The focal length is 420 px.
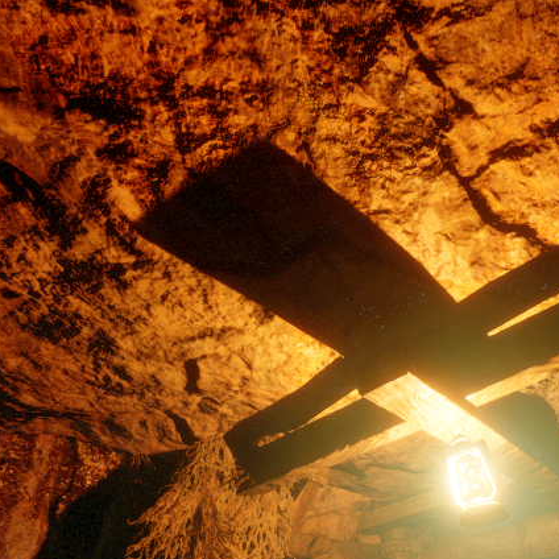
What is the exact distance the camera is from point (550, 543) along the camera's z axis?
10.8 ft

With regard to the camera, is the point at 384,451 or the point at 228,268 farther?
the point at 384,451

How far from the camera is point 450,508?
12.1 feet

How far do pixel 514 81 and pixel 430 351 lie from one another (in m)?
1.55

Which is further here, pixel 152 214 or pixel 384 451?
pixel 384 451

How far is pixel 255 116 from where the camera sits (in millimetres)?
1397

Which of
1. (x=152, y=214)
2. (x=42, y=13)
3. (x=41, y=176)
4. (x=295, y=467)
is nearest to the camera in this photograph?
(x=42, y=13)

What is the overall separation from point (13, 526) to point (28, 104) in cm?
261

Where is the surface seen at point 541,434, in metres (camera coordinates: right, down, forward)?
(2.30, 1.36, 3.34)

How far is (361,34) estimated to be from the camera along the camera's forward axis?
122 cm

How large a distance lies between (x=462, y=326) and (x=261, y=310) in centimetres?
114

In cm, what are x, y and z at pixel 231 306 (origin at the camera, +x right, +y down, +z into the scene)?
(-23, 15, 220)

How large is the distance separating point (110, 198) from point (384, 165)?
1.00 m

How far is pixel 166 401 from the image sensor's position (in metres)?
2.76

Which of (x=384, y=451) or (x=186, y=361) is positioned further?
(x=384, y=451)

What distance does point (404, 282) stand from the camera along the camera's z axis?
2064mm

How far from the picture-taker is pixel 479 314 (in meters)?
2.23

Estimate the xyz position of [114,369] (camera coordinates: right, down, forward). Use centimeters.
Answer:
(-92, 52, 250)

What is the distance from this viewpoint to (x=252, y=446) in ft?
10.7

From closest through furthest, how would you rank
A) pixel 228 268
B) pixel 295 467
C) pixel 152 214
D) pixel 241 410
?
pixel 152 214, pixel 228 268, pixel 295 467, pixel 241 410

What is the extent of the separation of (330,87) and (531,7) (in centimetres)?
63

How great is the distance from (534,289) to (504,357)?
0.42 meters

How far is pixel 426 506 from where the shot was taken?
3.72m
